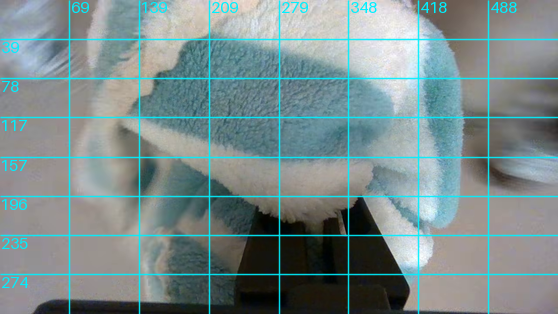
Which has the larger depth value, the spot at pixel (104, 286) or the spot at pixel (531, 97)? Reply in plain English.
Looks like the spot at pixel (531, 97).

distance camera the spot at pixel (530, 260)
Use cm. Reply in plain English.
That's 34.2 centimeters.

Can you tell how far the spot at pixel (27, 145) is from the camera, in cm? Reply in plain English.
Approximately 30.1 centimeters.

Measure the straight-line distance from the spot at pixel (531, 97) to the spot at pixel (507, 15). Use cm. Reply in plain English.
The distance is about 9.7 centimeters.

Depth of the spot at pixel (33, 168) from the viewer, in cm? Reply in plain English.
29.1 centimeters or so.

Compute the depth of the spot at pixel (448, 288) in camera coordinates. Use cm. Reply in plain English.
Its depth is about 31.0 centimeters.

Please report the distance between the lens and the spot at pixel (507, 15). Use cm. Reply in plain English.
Around 29.9 centimeters.

